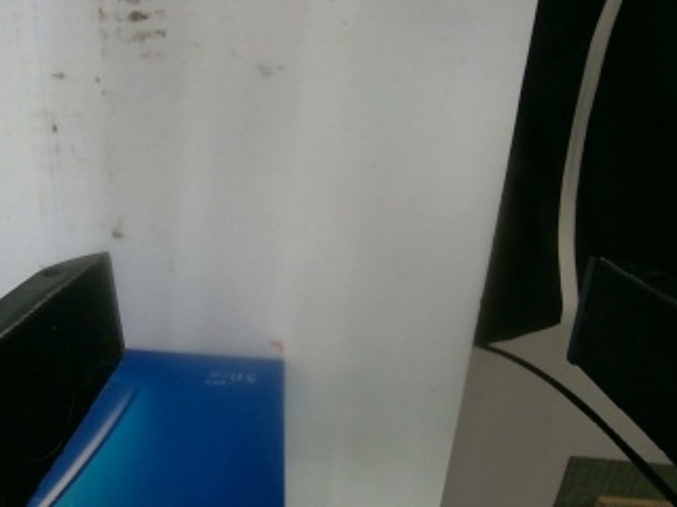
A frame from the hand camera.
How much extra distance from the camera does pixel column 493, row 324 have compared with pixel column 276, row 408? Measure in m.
0.179
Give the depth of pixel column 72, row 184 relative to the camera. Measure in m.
0.284
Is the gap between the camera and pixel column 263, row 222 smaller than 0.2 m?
Nope.
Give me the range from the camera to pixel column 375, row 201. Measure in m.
0.312
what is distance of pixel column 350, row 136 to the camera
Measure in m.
0.298
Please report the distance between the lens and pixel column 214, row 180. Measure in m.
0.295
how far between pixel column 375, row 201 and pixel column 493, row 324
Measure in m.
0.220
